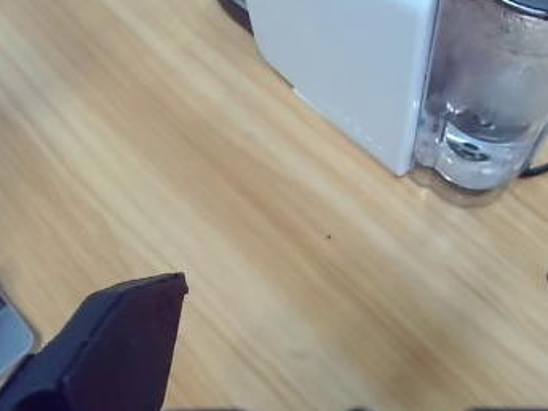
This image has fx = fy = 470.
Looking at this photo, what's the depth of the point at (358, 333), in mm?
313 millimeters
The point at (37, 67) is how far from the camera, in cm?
48.1 centimeters
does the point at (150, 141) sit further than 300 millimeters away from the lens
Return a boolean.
true
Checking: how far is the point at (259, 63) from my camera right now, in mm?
451 millimeters
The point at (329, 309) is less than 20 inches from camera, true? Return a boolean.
true
